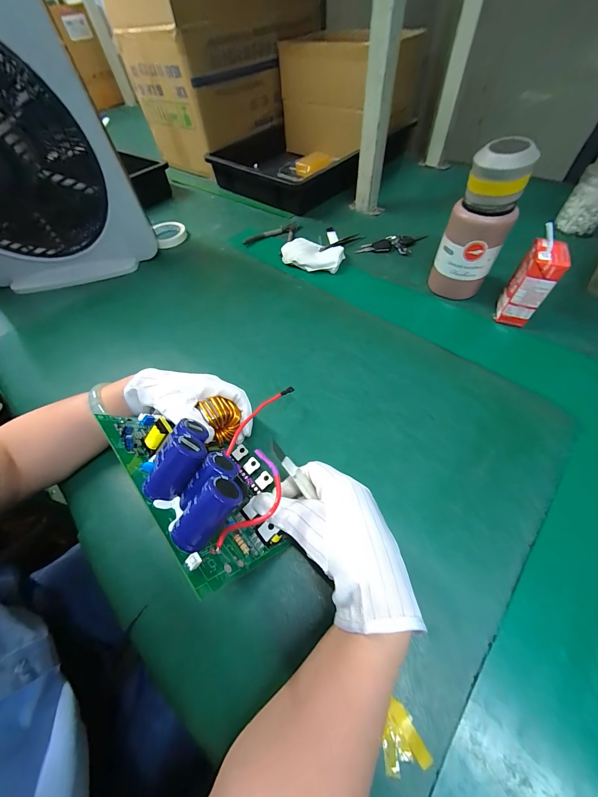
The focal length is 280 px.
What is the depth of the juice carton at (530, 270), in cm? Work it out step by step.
Endpoints: (562, 241), (501, 324)
Actual size ≈ 15.8 cm
Size in the image = sqrt((562 - 501)^2 + (324 - 241)^2) = 103 px
Depth = focal length * actual size / size in the image = 280 * 15.8 / 103 = 43.0 cm
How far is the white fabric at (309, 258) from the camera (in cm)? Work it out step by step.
Endpoints: (280, 249), (341, 263)
Actual size ≈ 13.3 cm
Size in the image = sqrt((341 - 280)^2 + (263 - 249)^2) = 63 px
Depth = focal length * actual size / size in the image = 280 * 13.3 / 63 = 59.1 cm
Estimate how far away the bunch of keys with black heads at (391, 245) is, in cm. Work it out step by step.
Endpoints: (356, 253), (426, 236)
Actual size ≈ 15.8 cm
Size in the image = sqrt((426 - 356)^2 + (253 - 236)^2) = 72 px
Depth = focal length * actual size / size in the image = 280 * 15.8 / 72 = 61.4 cm
